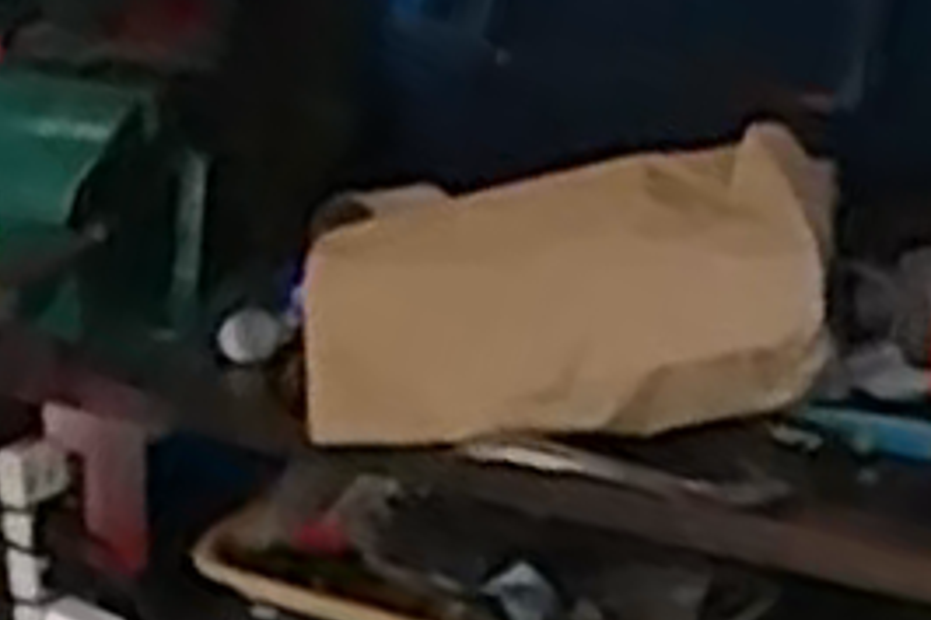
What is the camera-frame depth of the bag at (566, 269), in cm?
138.0
